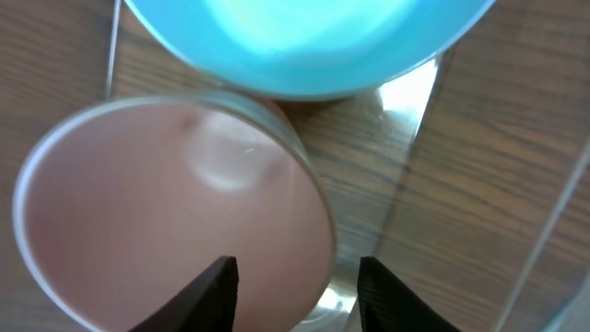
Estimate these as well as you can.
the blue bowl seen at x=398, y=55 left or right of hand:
right
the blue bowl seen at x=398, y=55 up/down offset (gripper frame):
63 mm up
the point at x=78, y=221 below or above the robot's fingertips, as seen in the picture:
above
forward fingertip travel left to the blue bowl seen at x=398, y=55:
30 mm
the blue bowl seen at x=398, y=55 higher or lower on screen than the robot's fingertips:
higher
